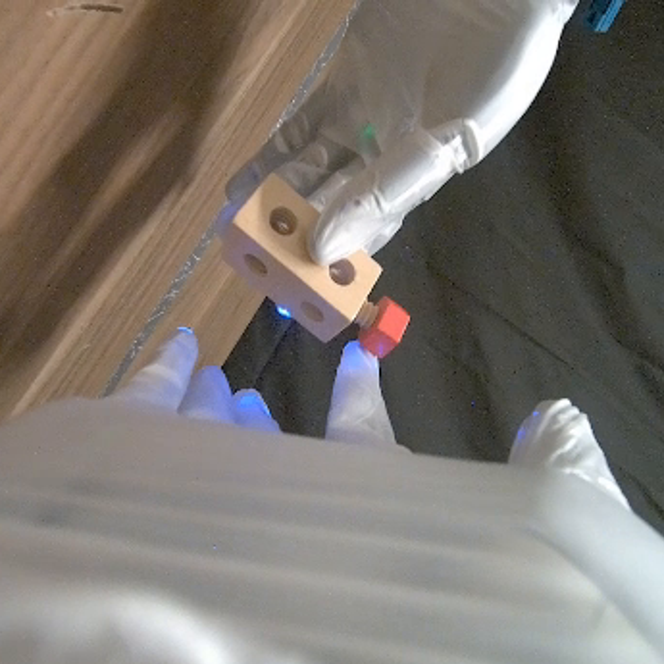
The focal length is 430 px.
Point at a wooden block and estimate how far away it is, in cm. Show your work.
Location: (320, 291)
Edges: (241, 210), (357, 311)
Size in pixels = √((357 − 241)² + (311 − 210)²) = 154 px
Physical size ≈ 6.1 cm
Distance = focal length × physical size ÷ size in pixels = 430 × 6.1 ÷ 154 = 17.0 cm
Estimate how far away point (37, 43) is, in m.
0.164
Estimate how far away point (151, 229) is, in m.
0.292
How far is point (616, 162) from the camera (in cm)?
70.9
